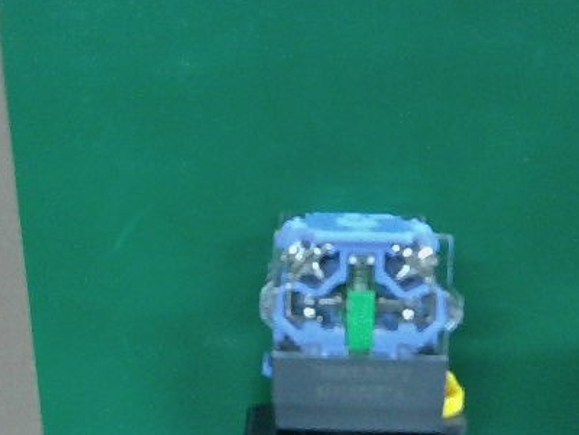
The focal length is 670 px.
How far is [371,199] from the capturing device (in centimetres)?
14.0

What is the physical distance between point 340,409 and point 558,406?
5.1 centimetres

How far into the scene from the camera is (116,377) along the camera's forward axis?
150 mm

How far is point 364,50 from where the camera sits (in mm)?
134

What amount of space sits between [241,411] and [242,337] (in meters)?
0.017

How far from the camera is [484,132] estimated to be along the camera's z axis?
136 mm

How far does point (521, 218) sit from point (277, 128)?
5.5 cm

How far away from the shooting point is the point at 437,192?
13.9 cm

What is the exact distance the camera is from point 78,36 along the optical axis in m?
0.135

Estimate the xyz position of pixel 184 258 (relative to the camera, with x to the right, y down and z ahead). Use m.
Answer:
(-0.022, 0.009, 0.144)

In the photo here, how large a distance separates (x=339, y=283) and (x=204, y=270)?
0.030 m

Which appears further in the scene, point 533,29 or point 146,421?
point 146,421

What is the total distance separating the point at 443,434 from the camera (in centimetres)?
13.9

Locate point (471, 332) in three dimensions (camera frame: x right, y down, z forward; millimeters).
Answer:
(39, 25, 145)

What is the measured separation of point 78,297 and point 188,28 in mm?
62

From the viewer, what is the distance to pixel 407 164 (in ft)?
0.454

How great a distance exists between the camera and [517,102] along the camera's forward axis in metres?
0.135

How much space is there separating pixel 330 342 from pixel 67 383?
6.1cm

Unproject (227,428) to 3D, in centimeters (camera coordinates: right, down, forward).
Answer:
(-1.4, 4.7, 15.2)
